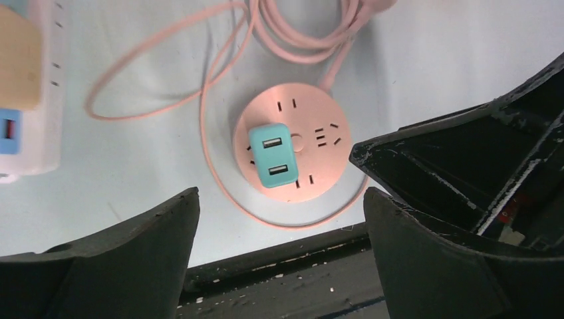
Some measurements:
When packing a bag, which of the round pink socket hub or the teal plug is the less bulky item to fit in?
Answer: the teal plug
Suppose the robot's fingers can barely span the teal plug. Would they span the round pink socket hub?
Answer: no
